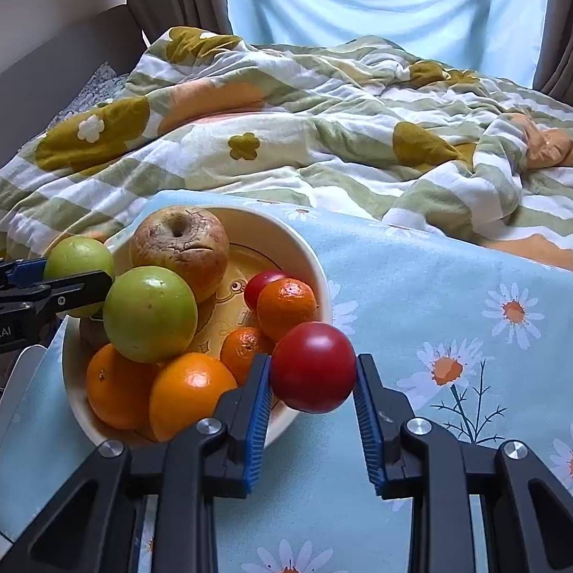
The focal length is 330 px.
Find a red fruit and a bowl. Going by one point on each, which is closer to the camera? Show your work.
Red fruit: at (313, 361), depth ≈ 10.4 cm
Bowl: at (263, 242), depth ≈ 24.3 cm
Depths: 10.4 < 24.3
Closer: red fruit
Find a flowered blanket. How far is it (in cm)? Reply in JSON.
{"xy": [363, 128], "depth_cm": 59.1}
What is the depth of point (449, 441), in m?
0.066
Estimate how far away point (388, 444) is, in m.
0.069
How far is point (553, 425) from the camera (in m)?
0.163
